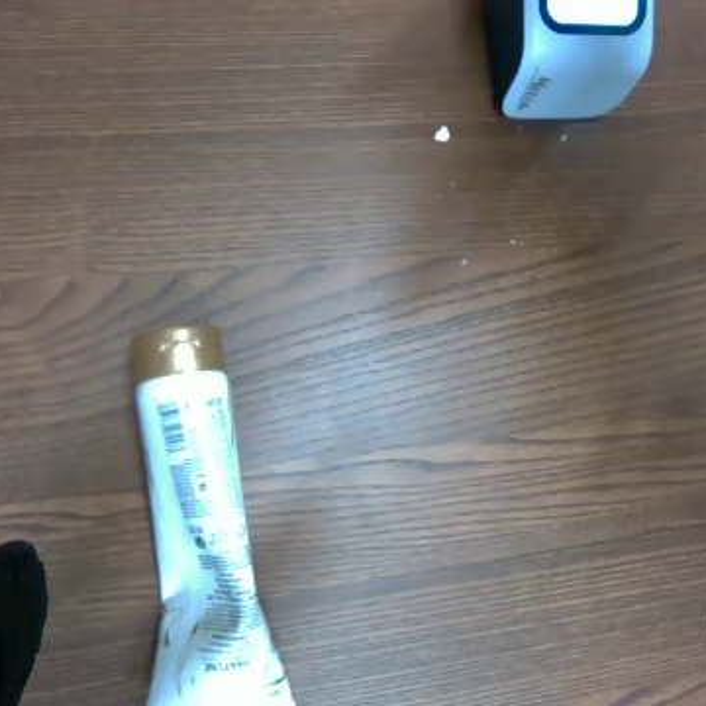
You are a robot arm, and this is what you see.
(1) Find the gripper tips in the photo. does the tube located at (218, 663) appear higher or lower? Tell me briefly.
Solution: In the photo, the tube located at (218, 663) appears lower than the gripper tips.
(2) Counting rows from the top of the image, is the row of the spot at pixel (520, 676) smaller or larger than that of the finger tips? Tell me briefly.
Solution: The row number is larger for the spot at pixel (520, 676).
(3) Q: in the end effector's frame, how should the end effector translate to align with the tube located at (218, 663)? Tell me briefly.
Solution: 0.073 m left and 0.195 m down.
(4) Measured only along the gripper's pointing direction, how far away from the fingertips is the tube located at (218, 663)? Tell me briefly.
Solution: Around 0.137 m to go.
